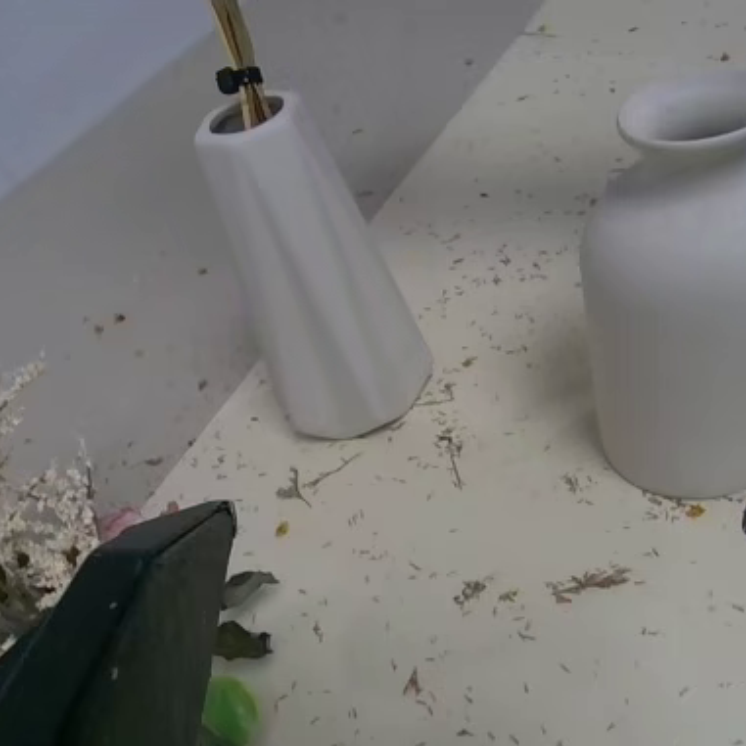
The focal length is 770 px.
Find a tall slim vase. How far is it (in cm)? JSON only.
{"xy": [343, 347], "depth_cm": 32.2}
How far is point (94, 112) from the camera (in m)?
0.722
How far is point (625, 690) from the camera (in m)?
0.252
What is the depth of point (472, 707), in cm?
26.2
